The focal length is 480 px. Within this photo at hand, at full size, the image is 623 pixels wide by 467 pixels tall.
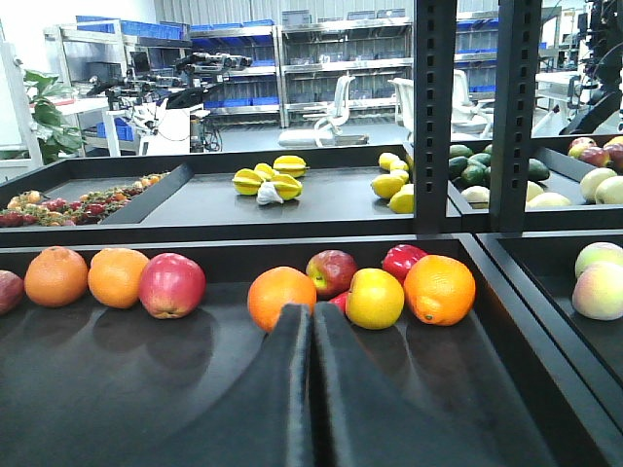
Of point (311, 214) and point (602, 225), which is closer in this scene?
point (602, 225)

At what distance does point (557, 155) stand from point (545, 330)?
1.004 meters

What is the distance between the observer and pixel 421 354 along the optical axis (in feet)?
1.969

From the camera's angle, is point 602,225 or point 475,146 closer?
point 602,225

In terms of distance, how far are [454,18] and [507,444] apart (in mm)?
576

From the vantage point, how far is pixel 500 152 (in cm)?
76.4

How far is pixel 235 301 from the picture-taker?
765 millimetres

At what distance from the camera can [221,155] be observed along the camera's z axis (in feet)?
5.170

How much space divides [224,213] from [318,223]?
376 millimetres

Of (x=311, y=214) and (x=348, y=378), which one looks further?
(x=311, y=214)

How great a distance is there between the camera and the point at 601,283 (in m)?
0.623

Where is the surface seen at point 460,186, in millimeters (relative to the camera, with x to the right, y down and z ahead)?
(396, -84, 1260)

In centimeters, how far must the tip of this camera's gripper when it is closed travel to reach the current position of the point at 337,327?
2.0

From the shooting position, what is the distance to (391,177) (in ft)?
3.930

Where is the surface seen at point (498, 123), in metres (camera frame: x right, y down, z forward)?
(0.301, -0.151, 0.769)

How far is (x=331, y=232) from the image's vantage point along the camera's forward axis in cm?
89.6

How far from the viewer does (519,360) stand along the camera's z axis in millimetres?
524

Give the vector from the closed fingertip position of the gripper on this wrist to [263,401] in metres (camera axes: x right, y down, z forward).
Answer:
(-0.007, -0.002, -0.046)

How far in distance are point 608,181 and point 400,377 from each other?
727 mm

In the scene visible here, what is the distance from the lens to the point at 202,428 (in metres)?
0.067

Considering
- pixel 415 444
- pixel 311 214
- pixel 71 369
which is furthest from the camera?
pixel 311 214

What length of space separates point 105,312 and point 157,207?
0.555 meters

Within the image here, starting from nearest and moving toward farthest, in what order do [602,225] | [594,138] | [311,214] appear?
[602,225] → [311,214] → [594,138]

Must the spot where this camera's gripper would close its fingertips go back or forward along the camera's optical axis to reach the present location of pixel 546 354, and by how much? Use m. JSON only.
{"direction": "forward", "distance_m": 0.357}

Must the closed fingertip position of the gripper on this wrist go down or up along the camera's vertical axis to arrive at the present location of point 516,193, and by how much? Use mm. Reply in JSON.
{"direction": "up", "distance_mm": 70}

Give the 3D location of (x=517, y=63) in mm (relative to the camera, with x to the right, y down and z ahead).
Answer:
(305, -227, 711)

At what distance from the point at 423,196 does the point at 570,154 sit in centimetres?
81.8
